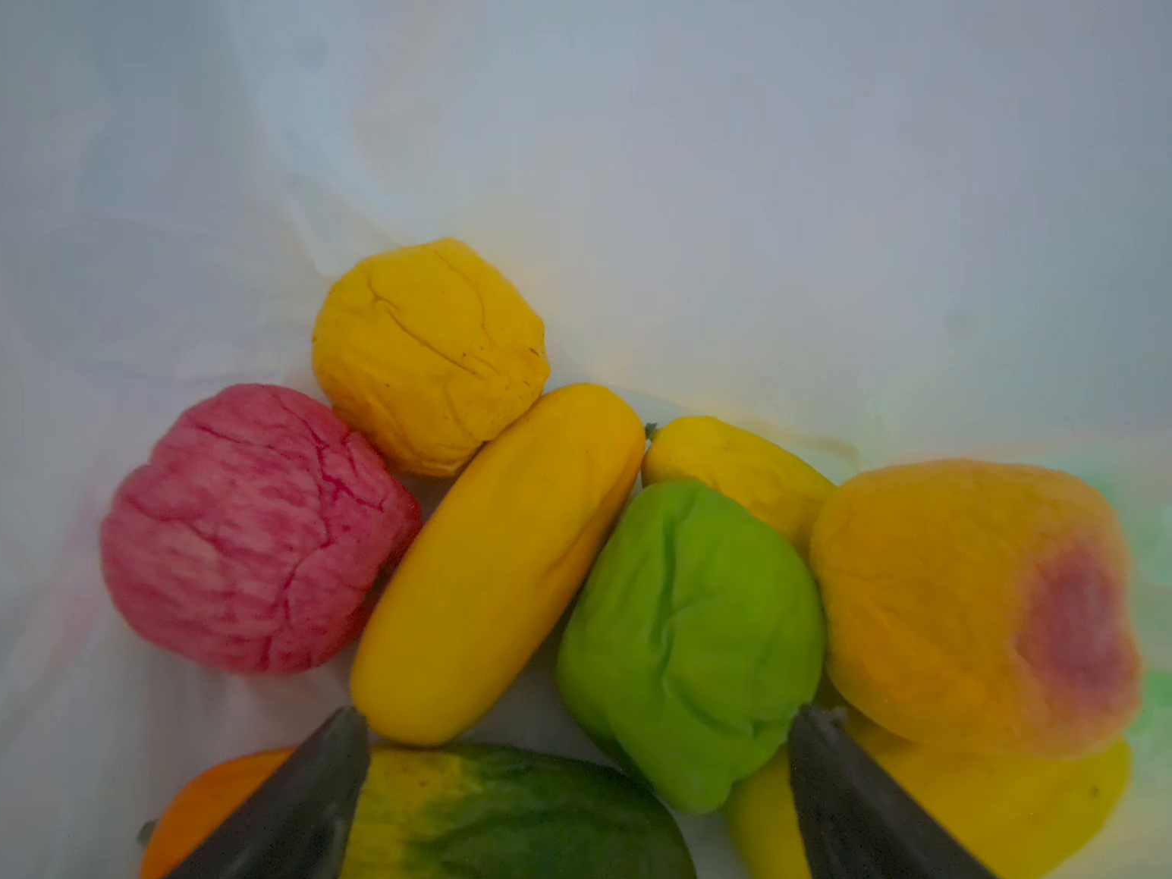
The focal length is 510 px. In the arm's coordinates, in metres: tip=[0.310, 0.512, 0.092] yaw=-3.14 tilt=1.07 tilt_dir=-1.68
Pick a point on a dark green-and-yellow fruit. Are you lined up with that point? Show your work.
Dark green-and-yellow fruit: pixel (516, 819)
Going straight down, the gripper lands at: (536, 750)
Offset right in the picture ≈ -0.005 m
Offset up in the picture ≈ -0.013 m
Picture right, in the arm's axes = (cos(yaw), sin(yaw)) = (cos(-3.14), sin(-3.14)) = (-1.000, -0.002)
Picture up, in the arm's axes = (-sin(yaw), cos(yaw)) = (0.002, -1.000)
Move = offset right × picture right + offset up × picture up = -0.005 × (-1.000, -0.002) + (-0.013) × (0.002, -1.000) = (0.005, 0.013) m
Target = tip + move = (0.310, 0.512) + (0.005, 0.013) = (0.315, 0.525) m
Distance to move = √(0.005² + 0.013²) = 0.014 m
Lined up (within 0.02 m)? 0.014 < 0.02, so yes
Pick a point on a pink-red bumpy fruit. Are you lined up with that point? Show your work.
Pink-red bumpy fruit: pixel (257, 528)
Going straight down, the gripper lands at: (536, 750)
Offset right in the picture ≈ -0.072 m
Offset up in the picture ≈ 0.041 m
Picture right, in the arm's axes = (cos(yaw), sin(yaw)) = (cos(-3.14), sin(-3.14)) = (-1.000, -0.002)
Picture up, in the arm's axes = (-sin(yaw), cos(yaw)) = (0.002, -1.000)
Move = offset right × picture right + offset up × picture up = -0.072 × (-1.000, -0.002) + 0.041 × (0.002, -1.000) = (0.072, -0.041) m
Target = tip + move = (0.310, 0.512) + (0.072, -0.041) = (0.382, 0.471) m
Distance to move = √(0.072² + (-0.041)²) = 0.083 m
Lined up (within 0.02 m)? 0.083 ≥ 0.02, so no
